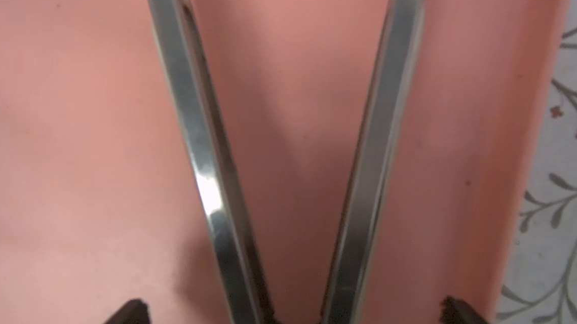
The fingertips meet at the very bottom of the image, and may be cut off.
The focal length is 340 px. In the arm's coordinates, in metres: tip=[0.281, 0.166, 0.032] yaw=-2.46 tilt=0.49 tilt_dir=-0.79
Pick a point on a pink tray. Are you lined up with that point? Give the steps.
Pink tray: at (9, 207)
Spot straight below the gripper: (297, 294)
Offset right in the picture ≈ -0.094 m
Offset up in the picture ≈ 0.027 m
Picture right, in the arm's axes = (cos(yaw), sin(yaw)) = (cos(-2.46), sin(-2.46)) = (-0.777, -0.630)
Picture up, in the arm's axes = (-sin(yaw), cos(yaw)) = (0.630, -0.777)
Move = offset right * picture right + offset up * picture up = -0.094 * (-0.777, -0.630) + 0.027 * (0.630, -0.777) = (0.090, 0.038) m
Target = tip + move = (0.281, 0.166) + (0.090, 0.038) = (0.371, 0.204) m
Length of the move = sqrt(0.090^2 + 0.038^2) = 0.098 m
Lined up (within 0.02 m)? 0.098 >= 0.02, so no
